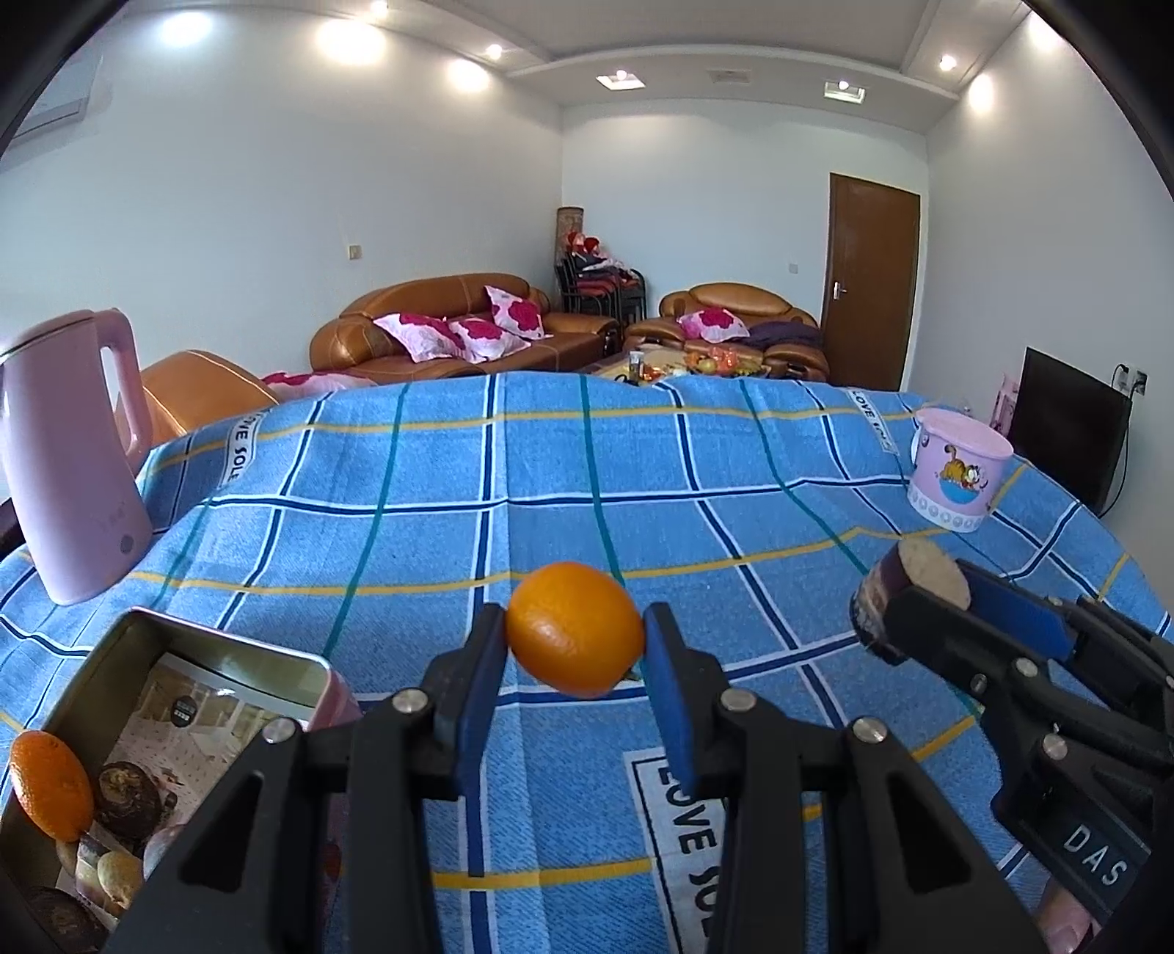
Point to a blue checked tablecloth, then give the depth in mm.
(441, 529), 288 mm

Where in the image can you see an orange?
(574, 627)

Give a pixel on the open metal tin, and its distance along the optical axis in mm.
(221, 654), 148 mm

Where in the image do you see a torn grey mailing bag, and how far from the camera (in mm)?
No torn grey mailing bag in view, so I can't say.

